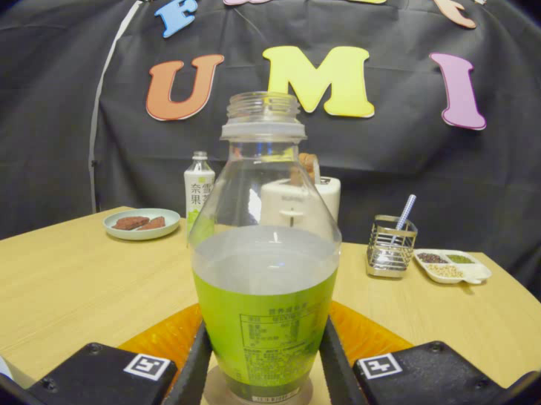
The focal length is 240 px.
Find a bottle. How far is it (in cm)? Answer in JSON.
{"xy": [266, 234], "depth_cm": 8.5}
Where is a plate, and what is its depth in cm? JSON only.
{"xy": [124, 234], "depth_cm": 45.4}
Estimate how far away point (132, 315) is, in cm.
22.8
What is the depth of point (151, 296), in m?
0.28
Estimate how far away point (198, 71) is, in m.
0.66
